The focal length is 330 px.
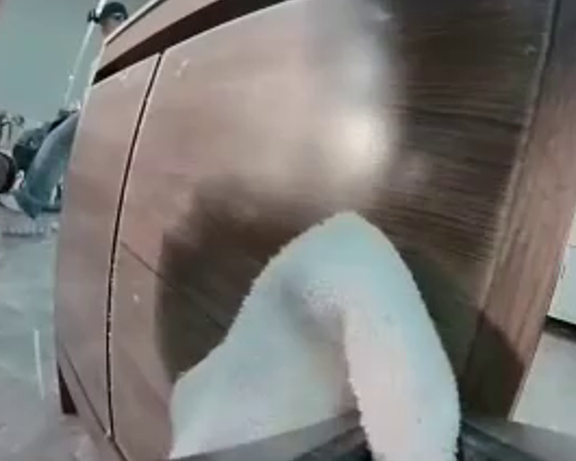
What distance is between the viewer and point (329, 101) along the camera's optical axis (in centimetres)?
17.5

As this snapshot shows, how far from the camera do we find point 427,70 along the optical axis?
0.438 feet

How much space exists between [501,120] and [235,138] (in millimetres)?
173

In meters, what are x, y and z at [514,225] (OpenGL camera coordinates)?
(0.081, 0.003, -0.100)

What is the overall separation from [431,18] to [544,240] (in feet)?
0.393

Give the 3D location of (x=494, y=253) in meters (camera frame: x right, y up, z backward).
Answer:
(0.076, -0.008, -0.105)

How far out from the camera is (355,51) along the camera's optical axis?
16.7cm

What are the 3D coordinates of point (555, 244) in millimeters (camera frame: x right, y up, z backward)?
(92, -4, -89)

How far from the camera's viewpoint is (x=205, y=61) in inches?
11.30

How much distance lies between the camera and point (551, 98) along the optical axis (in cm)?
9.2

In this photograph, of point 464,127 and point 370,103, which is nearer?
point 464,127

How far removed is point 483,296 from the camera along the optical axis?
107mm

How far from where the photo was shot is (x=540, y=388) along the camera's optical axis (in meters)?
1.121

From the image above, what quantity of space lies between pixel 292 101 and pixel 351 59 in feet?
0.145

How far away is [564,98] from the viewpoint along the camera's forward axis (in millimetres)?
88

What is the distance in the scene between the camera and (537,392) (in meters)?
1.087

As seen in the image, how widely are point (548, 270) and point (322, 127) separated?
133mm

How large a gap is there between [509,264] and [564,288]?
2832 mm

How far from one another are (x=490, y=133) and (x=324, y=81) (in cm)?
10.2

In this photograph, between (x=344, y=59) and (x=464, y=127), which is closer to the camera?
(x=464, y=127)
